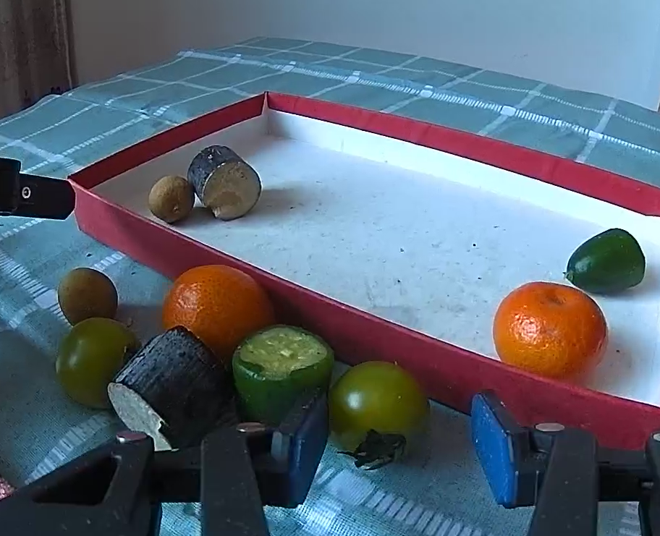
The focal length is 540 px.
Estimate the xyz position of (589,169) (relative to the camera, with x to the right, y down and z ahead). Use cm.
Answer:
(15.6, -6.1, 29.8)

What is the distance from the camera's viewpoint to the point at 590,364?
0.182 m

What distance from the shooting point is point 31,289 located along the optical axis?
10.02 inches

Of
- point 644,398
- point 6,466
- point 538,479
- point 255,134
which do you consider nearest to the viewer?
point 538,479

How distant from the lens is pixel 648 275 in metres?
0.258

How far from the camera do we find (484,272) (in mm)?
264

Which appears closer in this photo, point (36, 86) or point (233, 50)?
point (233, 50)

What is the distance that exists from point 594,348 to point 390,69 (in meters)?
0.533

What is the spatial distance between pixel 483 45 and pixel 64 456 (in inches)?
33.57

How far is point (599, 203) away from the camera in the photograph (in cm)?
29.9

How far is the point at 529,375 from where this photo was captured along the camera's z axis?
16.1cm

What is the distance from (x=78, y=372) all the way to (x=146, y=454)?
110 mm

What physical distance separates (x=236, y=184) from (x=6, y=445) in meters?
0.181

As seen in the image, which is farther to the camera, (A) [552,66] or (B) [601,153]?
(A) [552,66]

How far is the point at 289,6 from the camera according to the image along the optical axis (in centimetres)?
90.6

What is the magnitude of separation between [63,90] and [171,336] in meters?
1.184

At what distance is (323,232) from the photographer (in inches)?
11.49

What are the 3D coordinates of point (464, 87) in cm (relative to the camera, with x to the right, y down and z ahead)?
(14.7, -20.4, 57.3)

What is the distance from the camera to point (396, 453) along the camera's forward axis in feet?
0.487

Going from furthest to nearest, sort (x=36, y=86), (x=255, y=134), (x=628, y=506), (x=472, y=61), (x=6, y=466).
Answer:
(x=36, y=86) > (x=472, y=61) > (x=255, y=134) > (x=6, y=466) > (x=628, y=506)

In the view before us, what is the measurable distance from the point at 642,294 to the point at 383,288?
0.440 ft

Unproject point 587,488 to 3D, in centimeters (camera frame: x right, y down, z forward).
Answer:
(3.6, 3.2, 6.7)

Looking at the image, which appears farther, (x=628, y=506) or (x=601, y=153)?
(x=601, y=153)
